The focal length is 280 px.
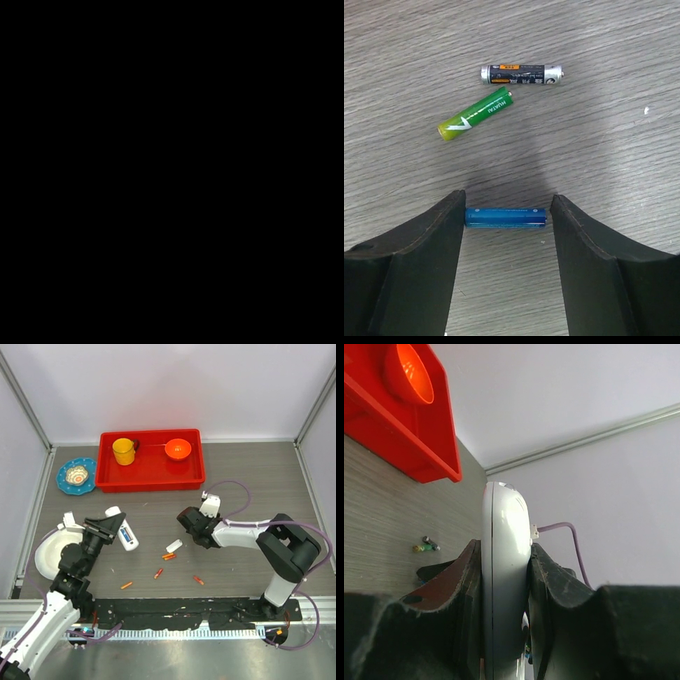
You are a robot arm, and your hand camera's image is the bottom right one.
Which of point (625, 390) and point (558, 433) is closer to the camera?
point (625, 390)

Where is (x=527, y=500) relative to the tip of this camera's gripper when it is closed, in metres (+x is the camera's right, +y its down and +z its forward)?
(0.060, -0.060, 0.837)

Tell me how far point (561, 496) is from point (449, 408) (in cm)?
52.1

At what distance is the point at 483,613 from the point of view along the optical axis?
101 mm

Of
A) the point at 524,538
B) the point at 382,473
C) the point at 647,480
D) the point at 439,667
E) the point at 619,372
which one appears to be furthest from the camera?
the point at 647,480

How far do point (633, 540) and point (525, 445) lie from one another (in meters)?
0.48

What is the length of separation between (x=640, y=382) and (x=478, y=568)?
882 millimetres

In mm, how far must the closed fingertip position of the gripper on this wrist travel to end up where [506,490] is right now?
50

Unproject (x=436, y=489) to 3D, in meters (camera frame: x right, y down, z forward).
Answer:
(-0.159, -0.048, 0.580)

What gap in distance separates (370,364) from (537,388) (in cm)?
42.7

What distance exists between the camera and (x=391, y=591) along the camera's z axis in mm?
360

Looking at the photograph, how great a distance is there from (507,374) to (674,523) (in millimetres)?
645

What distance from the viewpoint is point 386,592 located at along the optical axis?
35.0cm

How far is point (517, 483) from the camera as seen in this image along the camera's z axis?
1.02 metres

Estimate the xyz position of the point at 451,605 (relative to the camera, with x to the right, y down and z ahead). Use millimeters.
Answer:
(-14, 22, 65)

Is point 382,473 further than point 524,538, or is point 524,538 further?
point 382,473

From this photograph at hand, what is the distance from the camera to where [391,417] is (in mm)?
332

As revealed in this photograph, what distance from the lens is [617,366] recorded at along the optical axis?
2.371 ft

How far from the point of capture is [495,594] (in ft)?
0.33

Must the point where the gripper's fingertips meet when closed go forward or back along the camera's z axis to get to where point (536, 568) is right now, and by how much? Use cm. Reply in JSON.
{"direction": "back", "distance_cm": 4.7}

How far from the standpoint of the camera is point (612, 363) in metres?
0.71

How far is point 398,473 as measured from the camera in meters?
0.46

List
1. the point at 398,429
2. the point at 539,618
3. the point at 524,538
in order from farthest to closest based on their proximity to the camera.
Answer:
the point at 398,429
the point at 524,538
the point at 539,618

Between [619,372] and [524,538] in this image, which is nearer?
[524,538]

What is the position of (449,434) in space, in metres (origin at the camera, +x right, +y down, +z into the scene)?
(-0.123, -0.152, 0.541)

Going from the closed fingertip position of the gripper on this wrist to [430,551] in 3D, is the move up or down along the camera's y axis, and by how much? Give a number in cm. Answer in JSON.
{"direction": "down", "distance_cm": 5.1}

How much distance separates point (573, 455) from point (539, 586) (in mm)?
961
